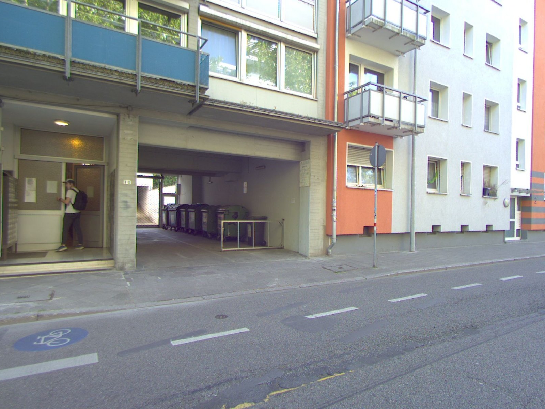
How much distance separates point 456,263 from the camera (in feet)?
32.0

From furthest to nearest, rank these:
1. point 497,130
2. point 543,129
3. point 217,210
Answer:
point 543,129, point 497,130, point 217,210

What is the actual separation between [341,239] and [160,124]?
6.31 m

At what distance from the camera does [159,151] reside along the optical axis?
42.2 feet

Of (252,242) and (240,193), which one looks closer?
(252,242)

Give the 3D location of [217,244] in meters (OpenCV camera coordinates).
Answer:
(-1.84, 1.30, 11.26)

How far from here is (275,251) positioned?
10229 mm

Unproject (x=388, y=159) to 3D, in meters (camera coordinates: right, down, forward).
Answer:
(4.04, -1.51, 11.72)

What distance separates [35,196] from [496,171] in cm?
1762

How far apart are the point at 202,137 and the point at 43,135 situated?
162 inches

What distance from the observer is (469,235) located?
1448 centimetres

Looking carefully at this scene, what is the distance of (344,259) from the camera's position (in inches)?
374

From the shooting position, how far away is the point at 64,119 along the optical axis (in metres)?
7.93

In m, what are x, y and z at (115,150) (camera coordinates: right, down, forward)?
(-3.46, -1.15, 7.39)

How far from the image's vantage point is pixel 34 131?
8724mm

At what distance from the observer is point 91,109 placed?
741 centimetres

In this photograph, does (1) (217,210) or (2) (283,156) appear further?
(1) (217,210)

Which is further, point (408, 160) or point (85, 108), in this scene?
point (408, 160)

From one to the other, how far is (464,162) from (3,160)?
1586 centimetres

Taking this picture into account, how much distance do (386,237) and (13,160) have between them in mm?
11269

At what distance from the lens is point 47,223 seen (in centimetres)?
884

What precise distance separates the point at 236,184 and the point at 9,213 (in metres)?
8.26

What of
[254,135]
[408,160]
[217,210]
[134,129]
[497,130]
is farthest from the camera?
[497,130]
